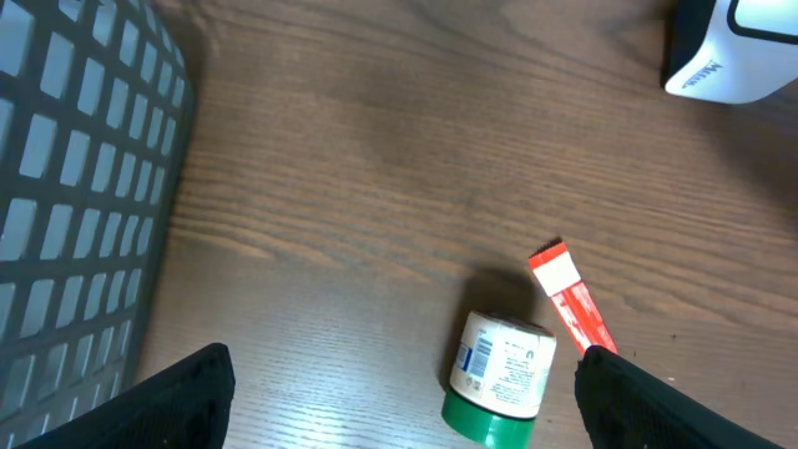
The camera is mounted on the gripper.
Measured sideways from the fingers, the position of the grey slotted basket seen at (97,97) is 15.4 centimeters to the left.
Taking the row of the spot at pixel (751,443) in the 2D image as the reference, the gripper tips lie above it.
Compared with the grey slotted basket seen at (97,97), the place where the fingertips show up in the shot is lower.
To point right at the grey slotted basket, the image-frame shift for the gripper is up.
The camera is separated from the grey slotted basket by 20.3 centimeters.
